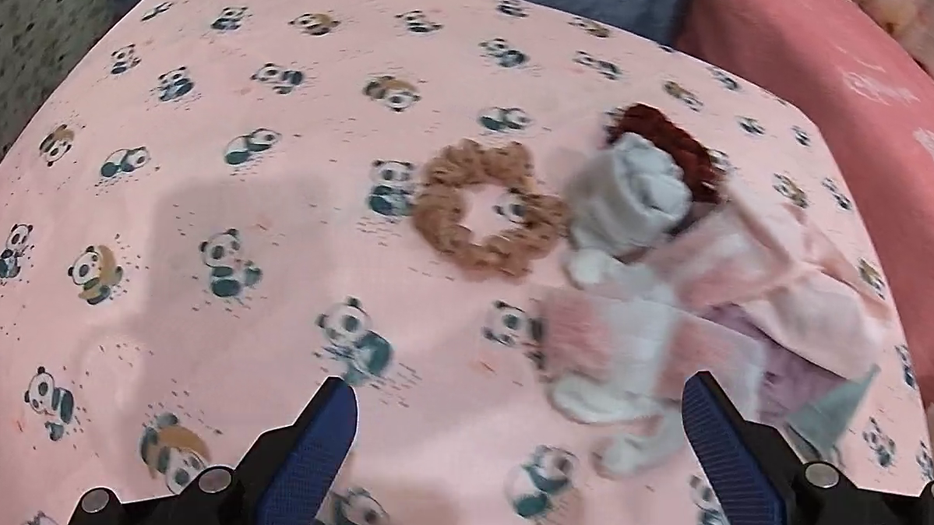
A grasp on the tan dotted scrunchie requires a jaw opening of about 0.071m.
